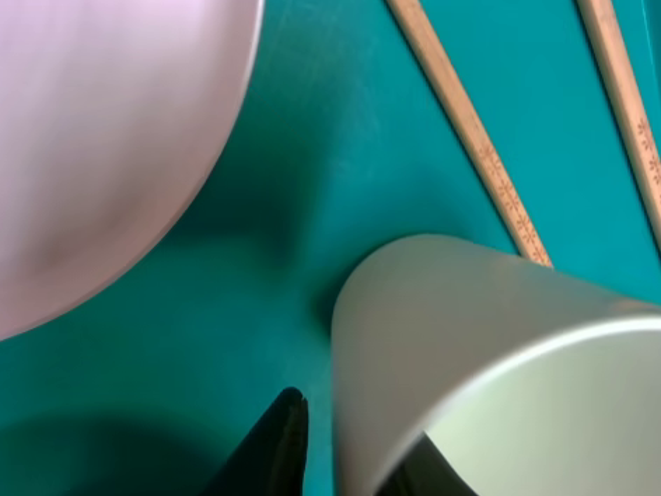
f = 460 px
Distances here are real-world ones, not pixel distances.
What's the spatial distance between point [461, 199] and point [280, 472]?
Answer:
About 102mm.
What's the spatial distance between point [539, 107] and point [136, 289]?
Answer:
About 132mm.
What's the spatial distance between point [447, 18] and point [219, 428]?
Answer:
About 143mm.
What distance separates point [157, 234] from the camera?
Answer:
About 115mm.
